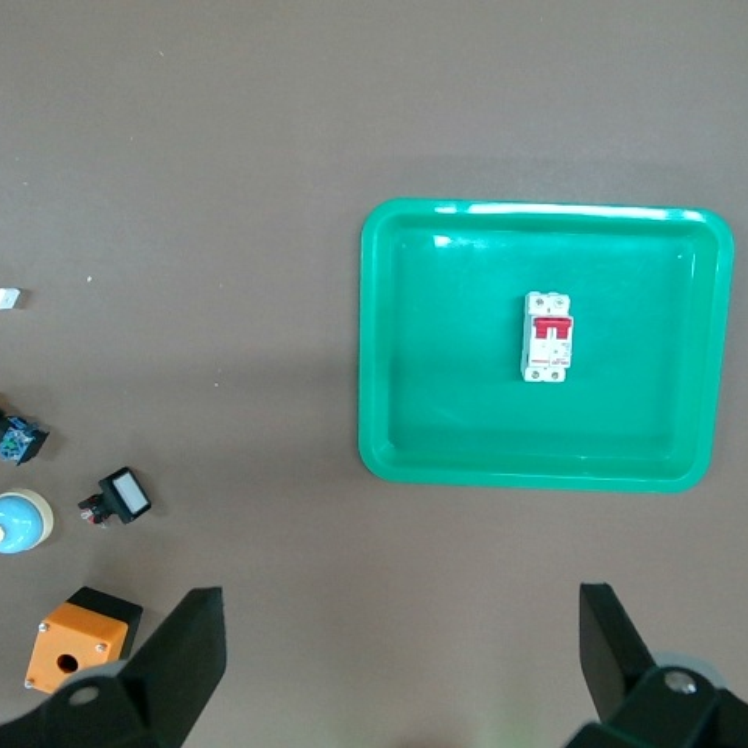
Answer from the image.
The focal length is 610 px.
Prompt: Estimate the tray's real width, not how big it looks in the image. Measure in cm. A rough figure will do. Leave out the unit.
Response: 34

